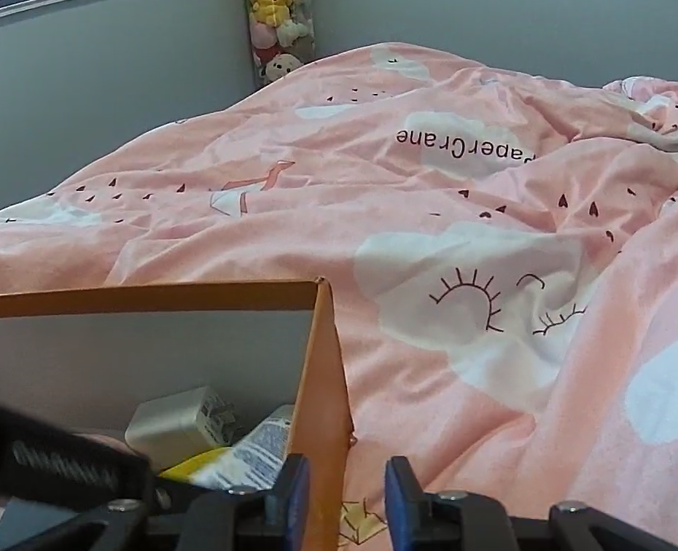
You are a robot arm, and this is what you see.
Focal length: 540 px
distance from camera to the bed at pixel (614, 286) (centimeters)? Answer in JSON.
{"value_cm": 32.1}

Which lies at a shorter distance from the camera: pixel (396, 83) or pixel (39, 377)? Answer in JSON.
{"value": "pixel (39, 377)"}

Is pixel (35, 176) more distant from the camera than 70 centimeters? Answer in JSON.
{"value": true}

